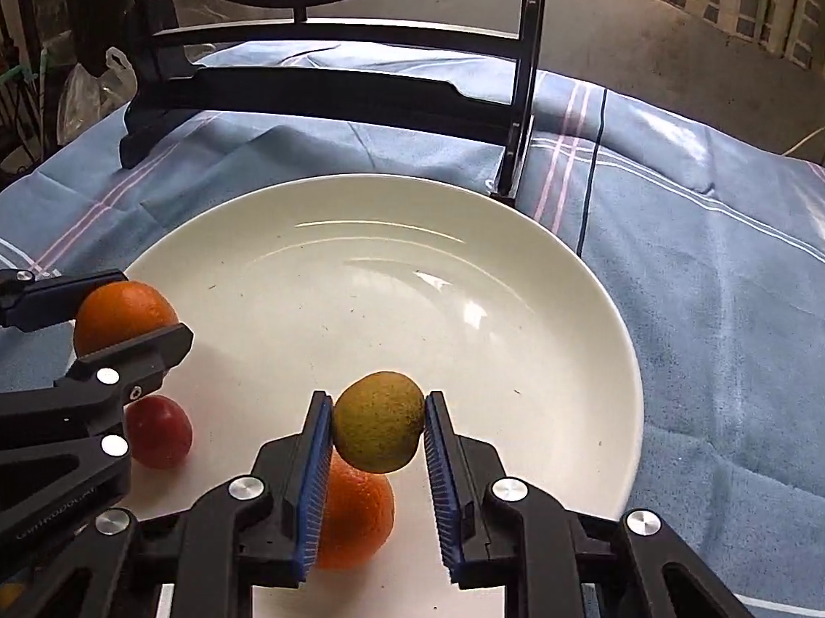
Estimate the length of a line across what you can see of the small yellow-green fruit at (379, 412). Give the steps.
Physical size ≈ 2.7 cm
Edges: (379, 371), (379, 474)
Apparent size = 474 − 371 = 103 px
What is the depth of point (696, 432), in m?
0.170
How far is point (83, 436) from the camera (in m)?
0.099
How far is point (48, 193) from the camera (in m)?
0.329
